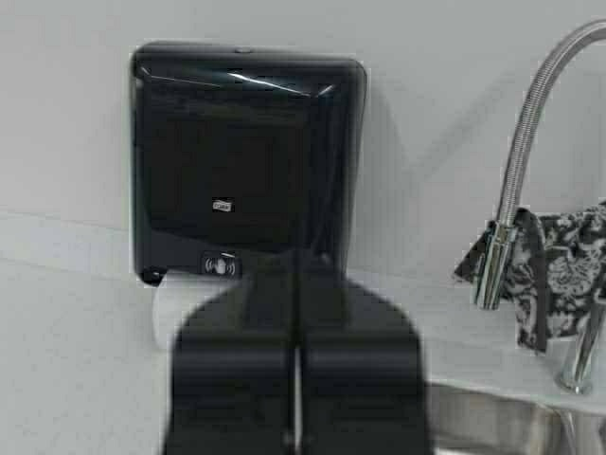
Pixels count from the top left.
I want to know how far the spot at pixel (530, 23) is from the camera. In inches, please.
I'd estimate 31.3 inches.

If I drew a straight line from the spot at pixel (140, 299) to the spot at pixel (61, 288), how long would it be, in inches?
5.3 inches

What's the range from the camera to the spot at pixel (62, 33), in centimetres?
Roughly 94.1 centimetres from the viewpoint.

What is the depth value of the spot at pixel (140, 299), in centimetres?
I'd estimate 102.5 centimetres.

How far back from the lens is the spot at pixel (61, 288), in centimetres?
Approximately 103.6 centimetres.

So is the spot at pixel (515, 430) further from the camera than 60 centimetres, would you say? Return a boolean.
true

